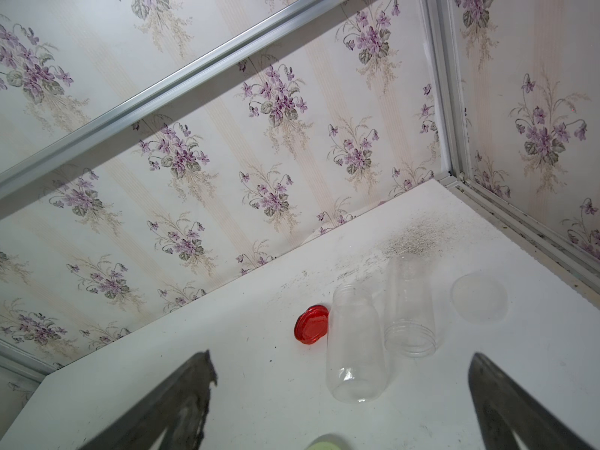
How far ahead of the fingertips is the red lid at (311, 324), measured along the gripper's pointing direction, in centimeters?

25.2cm

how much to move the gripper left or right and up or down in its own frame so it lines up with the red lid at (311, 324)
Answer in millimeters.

Left 48mm and down 249mm

